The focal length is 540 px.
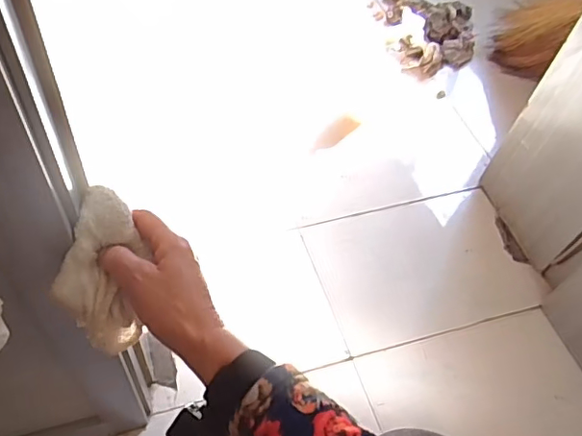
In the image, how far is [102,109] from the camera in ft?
4.21

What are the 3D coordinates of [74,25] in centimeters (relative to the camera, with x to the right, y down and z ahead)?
(-53.7, -47.8, 131.7)

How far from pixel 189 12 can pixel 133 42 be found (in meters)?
0.22

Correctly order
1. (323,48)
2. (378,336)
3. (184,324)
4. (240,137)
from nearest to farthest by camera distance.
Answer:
(184,324) → (378,336) → (240,137) → (323,48)

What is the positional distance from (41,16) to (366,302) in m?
1.02

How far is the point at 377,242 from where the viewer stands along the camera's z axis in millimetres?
1112

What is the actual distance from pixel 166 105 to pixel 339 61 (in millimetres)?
473

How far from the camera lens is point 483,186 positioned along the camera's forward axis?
1.21 m

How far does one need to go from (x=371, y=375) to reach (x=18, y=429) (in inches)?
22.74

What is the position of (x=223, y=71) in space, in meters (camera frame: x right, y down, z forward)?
(-0.176, -0.381, 1.402)

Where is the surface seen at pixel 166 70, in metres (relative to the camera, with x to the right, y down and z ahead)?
(-0.317, -0.375, 1.363)

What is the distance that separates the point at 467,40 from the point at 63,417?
4.374ft

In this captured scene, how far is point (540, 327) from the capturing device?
104.0 centimetres

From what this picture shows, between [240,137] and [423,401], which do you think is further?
[240,137]

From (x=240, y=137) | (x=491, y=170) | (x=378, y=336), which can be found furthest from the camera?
(x=240, y=137)

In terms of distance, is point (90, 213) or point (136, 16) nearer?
point (90, 213)

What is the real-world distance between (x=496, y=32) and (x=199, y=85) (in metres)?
0.80

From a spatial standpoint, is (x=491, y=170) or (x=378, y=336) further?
(x=491, y=170)

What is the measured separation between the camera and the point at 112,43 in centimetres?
131.7

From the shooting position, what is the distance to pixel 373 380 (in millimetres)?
950

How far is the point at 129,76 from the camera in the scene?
1.31m

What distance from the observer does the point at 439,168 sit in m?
1.21

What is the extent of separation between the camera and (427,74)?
56.19 inches
